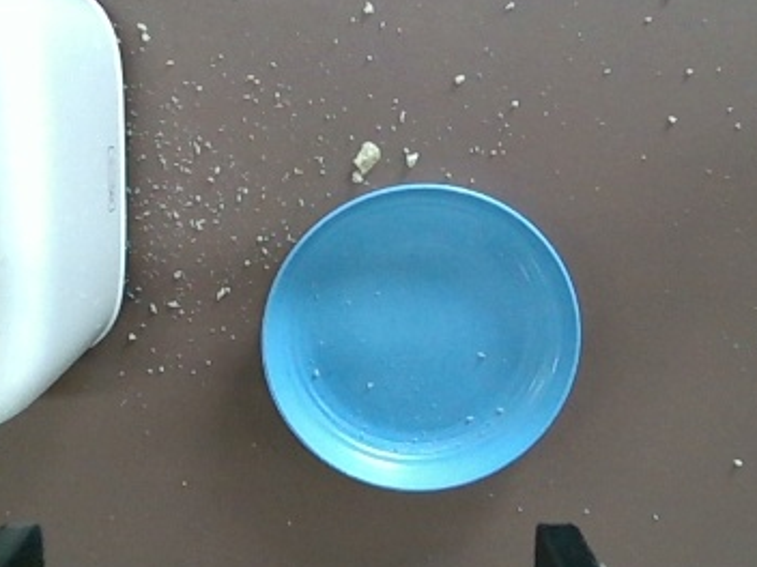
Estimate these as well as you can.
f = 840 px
Query: Is the straight-line separation between the toaster and the gripper's fingertips at most 50 cm? Yes or no?
Result: Yes
Query: The blue plate at <422, 331> is fixed in place; which horizontal direction should the toaster be shifted to reach it?
Result: Right
Query: When the toaster is moved to the blue plate at <422, 331>, is the motion up or down in the image?
Result: Down
